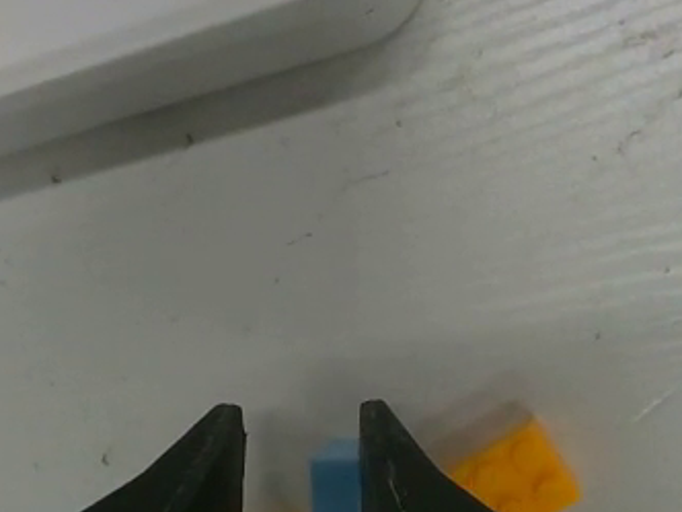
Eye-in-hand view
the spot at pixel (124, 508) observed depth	92 mm
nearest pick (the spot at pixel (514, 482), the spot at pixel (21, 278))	The spot at pixel (514, 482)
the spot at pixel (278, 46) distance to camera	145 mm
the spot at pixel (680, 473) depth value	148 mm
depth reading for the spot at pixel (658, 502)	149 mm
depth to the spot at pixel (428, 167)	158 mm
